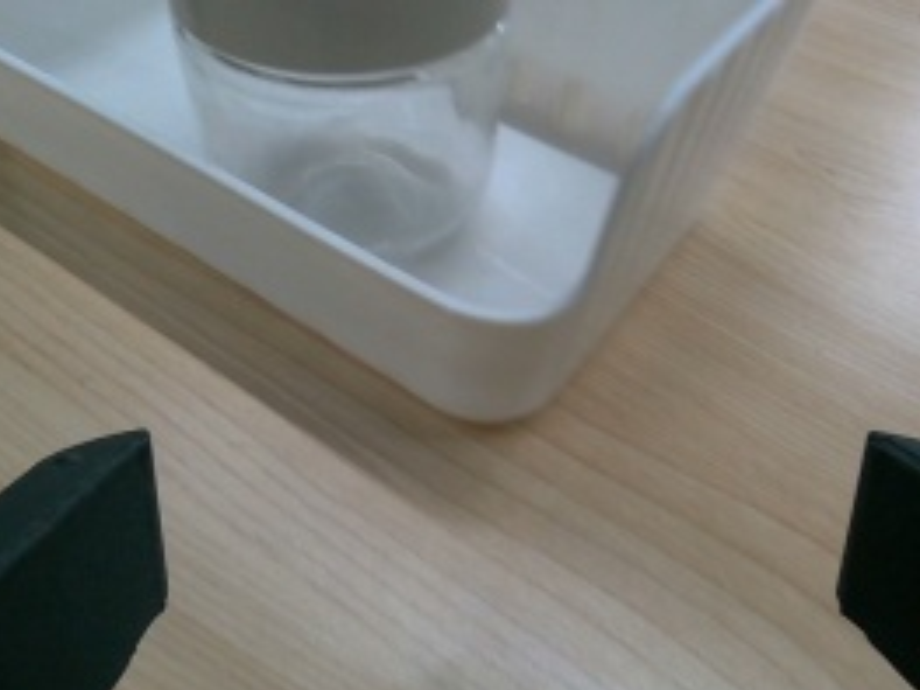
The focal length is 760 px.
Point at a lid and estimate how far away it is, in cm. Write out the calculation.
Pixel: (302, 36)
Opposite edges: (194, 36), (480, 36)
Span in the image = 480 − 194 = 286 px
Actual span ≈ 6.0 cm
Depth = focal length × actual span / span in the image = 760 × 6.0 / 286 = 15.9 cm
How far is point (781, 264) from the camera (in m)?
0.23
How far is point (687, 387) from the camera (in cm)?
20.5
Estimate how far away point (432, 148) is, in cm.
18.2
